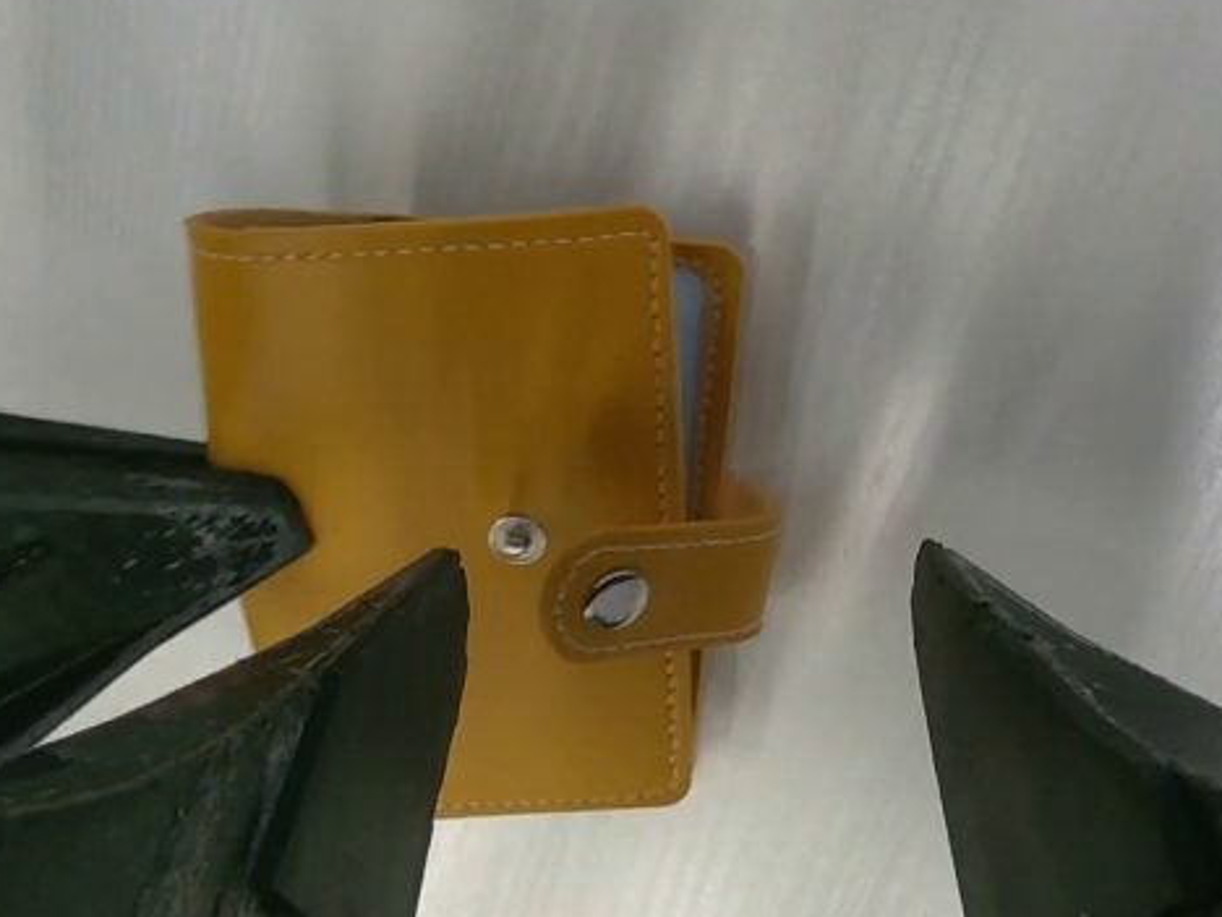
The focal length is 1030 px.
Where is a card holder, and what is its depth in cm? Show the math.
Position in the image: (476, 385)
Endpoints: (308, 515), (765, 491)
Size in the image = √((765 − 308)² + (515 − 491)²) = 458 px
Real size ≈ 7.3 cm
Distance from the camera = focal length × real size / size in the image = 1030 × 7.3 / 458 = 16.4 cm
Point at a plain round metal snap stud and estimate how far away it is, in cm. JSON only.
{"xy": [617, 604], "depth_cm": 15.8}
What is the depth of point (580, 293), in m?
0.14
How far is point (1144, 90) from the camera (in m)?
0.14
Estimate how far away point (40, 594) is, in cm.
14.2
